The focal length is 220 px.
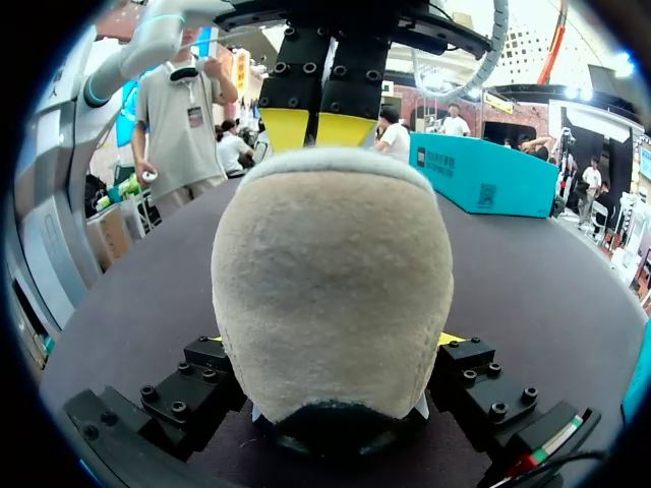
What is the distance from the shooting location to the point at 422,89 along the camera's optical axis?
400.7 cm

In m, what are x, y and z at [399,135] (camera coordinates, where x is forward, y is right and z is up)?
(2.055, 0.648, 1.257)

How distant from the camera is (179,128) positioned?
0.595 m

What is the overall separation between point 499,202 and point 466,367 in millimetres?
404

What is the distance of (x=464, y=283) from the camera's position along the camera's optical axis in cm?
18.4

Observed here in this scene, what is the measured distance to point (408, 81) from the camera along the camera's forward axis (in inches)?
158.12

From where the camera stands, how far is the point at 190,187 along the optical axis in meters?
0.757

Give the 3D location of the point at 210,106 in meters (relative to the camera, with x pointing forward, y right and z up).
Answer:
(0.697, -0.612, 0.676)

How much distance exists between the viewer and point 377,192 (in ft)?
0.151

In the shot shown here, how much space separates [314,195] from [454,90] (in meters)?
6.241

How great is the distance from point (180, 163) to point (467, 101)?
241.13 inches

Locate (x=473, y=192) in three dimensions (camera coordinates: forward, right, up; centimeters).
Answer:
(32.9, 24.5, 10.5)

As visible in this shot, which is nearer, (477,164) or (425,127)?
(477,164)

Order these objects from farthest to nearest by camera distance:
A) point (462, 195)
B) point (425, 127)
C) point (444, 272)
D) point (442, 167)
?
point (425, 127)
point (442, 167)
point (462, 195)
point (444, 272)

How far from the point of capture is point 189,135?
0.650 meters

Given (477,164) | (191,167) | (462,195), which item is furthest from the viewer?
(191,167)

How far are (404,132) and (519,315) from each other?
2434 mm

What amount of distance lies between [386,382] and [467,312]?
0.453 feet

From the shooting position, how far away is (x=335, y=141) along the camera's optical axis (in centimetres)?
6.5

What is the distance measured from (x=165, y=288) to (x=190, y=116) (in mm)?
885

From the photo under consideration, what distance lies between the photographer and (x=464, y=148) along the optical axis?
0.323m

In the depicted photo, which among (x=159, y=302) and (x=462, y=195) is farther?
(x=462, y=195)

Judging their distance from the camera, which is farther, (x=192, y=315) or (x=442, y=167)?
(x=442, y=167)
